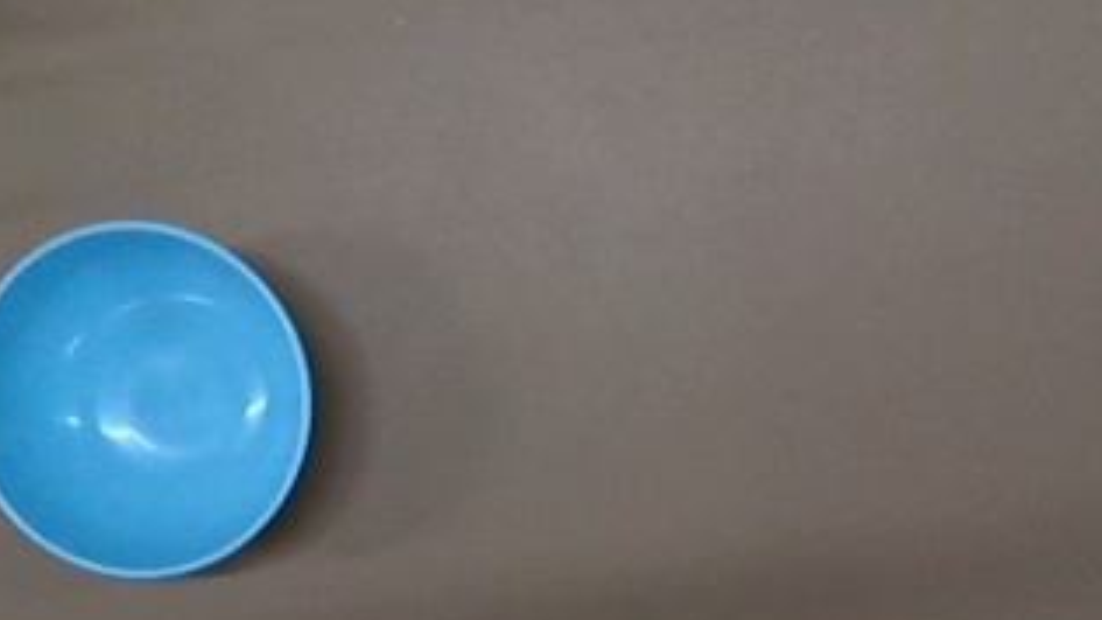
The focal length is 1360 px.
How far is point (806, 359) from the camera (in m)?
0.545
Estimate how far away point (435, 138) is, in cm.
54.5
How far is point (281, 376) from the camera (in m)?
0.534
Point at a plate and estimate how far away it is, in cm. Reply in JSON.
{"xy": [138, 390], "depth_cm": 54.7}
